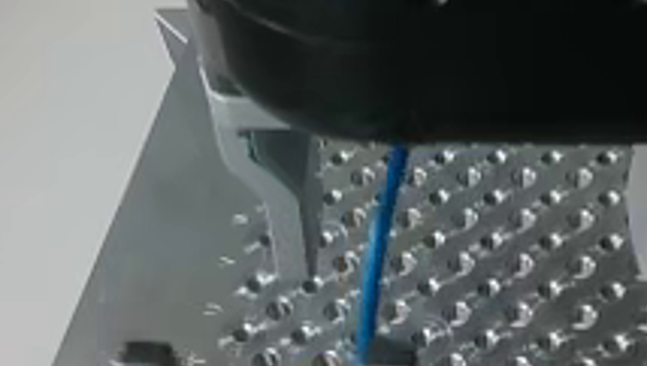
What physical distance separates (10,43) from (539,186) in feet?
4.811

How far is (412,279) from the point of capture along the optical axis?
0.316 m

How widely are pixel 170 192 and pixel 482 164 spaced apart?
0.401 ft

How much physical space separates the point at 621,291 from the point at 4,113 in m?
1.384

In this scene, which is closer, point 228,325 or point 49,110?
point 228,325

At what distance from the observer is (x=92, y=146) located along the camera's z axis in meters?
1.450

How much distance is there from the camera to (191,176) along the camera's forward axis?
370mm

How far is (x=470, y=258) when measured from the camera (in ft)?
1.046

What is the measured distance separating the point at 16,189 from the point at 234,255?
116.3cm

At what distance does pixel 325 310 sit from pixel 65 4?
1.489m

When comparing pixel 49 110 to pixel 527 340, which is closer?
pixel 527 340

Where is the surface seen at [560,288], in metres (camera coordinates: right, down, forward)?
(0.080, 0.036, 0.303)

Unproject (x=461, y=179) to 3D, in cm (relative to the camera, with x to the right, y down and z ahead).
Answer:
(5.2, -0.1, 34.5)

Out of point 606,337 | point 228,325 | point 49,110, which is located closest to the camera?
point 606,337

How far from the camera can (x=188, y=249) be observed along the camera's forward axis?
1.136 ft

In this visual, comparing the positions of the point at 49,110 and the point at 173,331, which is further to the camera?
the point at 49,110

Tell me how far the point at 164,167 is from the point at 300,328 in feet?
0.330

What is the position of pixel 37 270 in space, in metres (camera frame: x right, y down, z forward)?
(-0.394, 0.122, 1.319)

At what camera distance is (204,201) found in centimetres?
36.1

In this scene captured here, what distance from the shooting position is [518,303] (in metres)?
0.301

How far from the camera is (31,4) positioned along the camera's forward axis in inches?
67.14

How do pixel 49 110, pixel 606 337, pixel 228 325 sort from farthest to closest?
pixel 49 110
pixel 228 325
pixel 606 337

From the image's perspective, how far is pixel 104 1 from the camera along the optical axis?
65.81 inches
